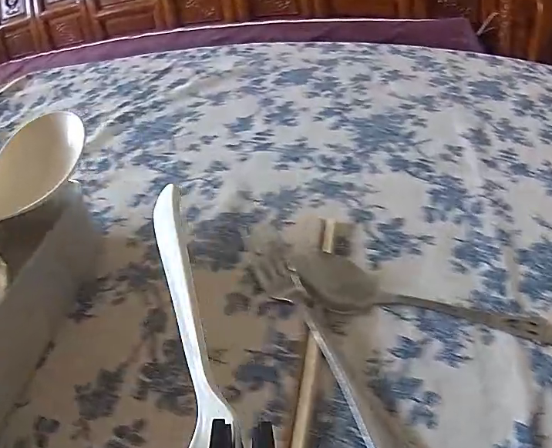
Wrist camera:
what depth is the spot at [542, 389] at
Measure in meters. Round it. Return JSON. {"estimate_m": 0.22}
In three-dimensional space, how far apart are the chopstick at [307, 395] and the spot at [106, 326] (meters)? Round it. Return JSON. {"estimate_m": 0.14}
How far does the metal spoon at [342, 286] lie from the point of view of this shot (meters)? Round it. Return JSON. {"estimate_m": 0.28}
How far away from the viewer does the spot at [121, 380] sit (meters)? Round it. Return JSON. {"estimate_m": 0.25}
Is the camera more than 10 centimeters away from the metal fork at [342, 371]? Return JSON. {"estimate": true}
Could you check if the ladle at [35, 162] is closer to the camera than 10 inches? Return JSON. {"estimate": true}
